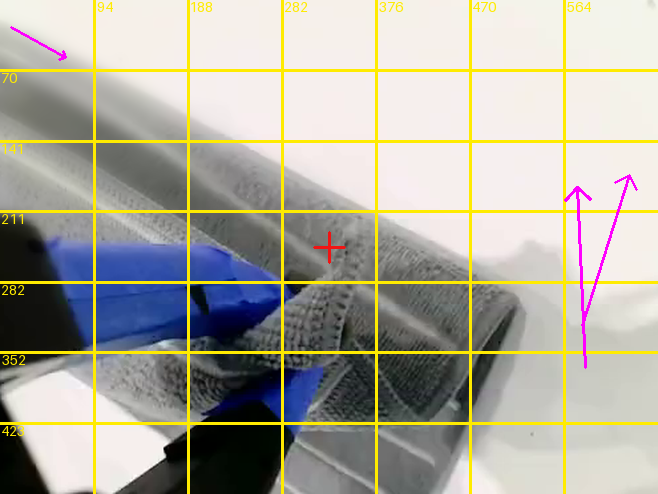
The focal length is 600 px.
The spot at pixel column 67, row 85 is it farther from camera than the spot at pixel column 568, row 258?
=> yes
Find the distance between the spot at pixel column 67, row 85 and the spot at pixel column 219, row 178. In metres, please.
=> ~0.071 m
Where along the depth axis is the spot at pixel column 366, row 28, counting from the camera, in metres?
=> ~0.184 m
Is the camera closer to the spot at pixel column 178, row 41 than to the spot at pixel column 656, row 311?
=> no
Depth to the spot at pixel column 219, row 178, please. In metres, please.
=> ~0.199 m
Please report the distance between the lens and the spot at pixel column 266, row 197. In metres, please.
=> ~0.194 m
